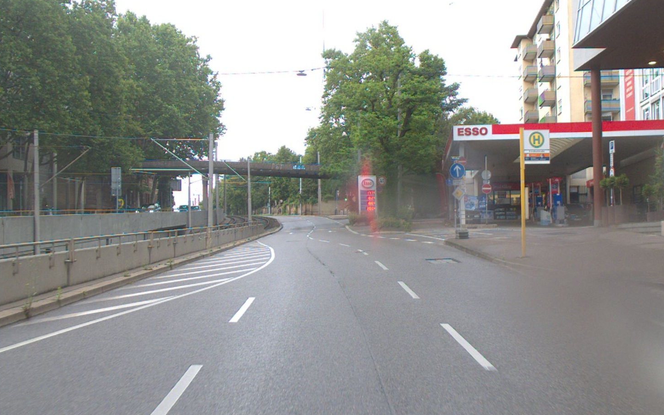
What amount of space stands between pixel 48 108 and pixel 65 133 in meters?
3.12

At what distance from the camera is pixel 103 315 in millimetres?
11199

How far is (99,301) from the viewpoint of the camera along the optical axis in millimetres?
12770

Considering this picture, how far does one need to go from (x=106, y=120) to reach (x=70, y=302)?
57.9 m

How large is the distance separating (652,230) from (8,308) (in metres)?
20.8

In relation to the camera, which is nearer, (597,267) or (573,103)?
(597,267)

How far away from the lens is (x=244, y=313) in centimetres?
1121

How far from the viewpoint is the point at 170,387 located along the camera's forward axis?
21.4 ft

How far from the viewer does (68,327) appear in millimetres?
9818

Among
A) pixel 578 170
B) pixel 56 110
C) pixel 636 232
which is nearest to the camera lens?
pixel 636 232

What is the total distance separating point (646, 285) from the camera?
45.7ft

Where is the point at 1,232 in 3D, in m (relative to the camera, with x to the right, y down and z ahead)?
(-13.50, 0.98, 30.36)

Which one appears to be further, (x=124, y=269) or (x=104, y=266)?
(x=124, y=269)

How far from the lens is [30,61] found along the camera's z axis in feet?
178

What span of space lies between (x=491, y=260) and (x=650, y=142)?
1481 inches

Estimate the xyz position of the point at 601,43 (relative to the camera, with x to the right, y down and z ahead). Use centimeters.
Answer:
(1021, -591, 2758)

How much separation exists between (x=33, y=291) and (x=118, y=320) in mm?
2812

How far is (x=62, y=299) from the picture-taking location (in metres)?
12.2

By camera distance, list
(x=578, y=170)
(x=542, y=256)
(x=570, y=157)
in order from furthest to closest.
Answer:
(x=578, y=170) > (x=570, y=157) > (x=542, y=256)

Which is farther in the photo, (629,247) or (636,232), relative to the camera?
(636,232)

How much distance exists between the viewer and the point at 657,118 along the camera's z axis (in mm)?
46606

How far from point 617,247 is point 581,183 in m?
57.6

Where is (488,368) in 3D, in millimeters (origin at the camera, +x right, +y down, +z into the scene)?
(1580, 1544, 7353)
